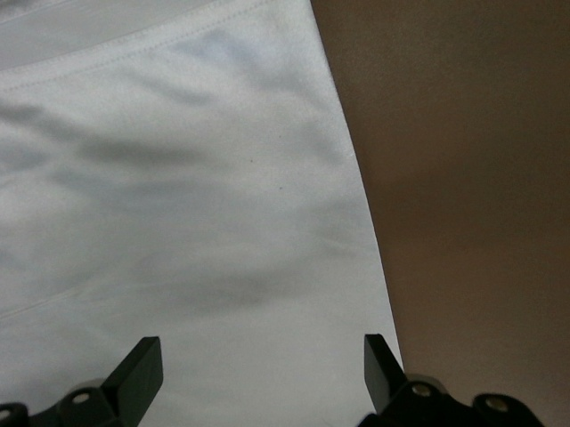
[request] How much should the claw move across and up or down to aim at the cloth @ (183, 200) in inches? Return JSON. Positive means right and down.
[reply] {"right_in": -2.2, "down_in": -2.4}
[request] How far does the arm still need to advance before the fingertips are even with the cloth in inches? Return JSON.
[reply] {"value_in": 2.5}
